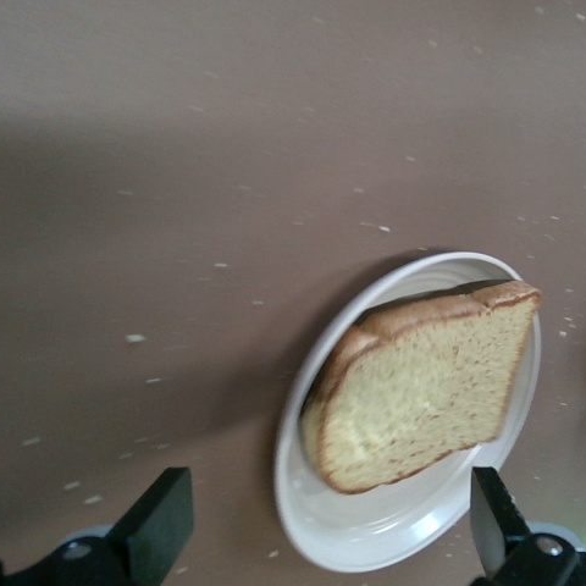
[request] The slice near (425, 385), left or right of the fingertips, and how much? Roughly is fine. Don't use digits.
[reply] Right four centimetres
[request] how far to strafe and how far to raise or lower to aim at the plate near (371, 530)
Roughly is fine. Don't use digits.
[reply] Right two centimetres, down nine centimetres
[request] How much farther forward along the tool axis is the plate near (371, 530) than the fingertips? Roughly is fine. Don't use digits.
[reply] Twelve centimetres
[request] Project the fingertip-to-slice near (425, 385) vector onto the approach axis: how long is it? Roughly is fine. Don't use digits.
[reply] Nine centimetres
